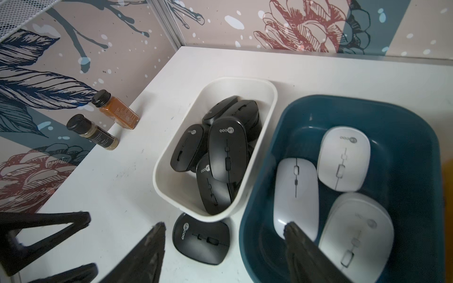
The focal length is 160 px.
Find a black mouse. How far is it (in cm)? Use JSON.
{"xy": [200, 239], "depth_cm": 23.2}
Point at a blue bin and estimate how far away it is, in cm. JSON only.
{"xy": [403, 181], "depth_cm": 19.3}
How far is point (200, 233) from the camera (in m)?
0.234
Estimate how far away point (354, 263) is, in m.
0.173
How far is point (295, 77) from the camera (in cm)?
35.7
